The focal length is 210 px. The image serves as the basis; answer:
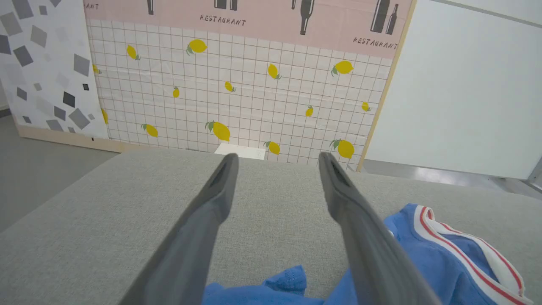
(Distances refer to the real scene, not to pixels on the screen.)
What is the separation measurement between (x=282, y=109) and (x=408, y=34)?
663 millimetres

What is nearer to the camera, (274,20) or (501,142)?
(274,20)

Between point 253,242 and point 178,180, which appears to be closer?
point 253,242

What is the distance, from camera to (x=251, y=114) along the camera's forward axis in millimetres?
924

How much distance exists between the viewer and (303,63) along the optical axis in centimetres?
82.5

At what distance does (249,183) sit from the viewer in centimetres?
37.3

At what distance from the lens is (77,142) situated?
104.4 cm

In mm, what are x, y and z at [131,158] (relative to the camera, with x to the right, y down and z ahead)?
(-292, 28, 430)

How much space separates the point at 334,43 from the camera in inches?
31.13

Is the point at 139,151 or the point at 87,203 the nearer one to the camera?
the point at 87,203

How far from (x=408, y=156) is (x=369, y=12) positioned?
0.805 m

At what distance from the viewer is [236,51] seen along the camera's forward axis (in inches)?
32.16

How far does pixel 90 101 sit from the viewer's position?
0.937m

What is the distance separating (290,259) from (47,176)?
116.4cm

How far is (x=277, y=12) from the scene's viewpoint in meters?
0.755

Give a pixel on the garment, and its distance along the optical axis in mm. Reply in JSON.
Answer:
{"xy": [441, 262], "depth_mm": 212}

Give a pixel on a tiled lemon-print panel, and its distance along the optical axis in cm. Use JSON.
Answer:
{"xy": [236, 97], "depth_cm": 89.6}

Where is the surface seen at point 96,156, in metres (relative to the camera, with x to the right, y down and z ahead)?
(-0.879, 0.057, 1.023)

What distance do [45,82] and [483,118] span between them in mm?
2187
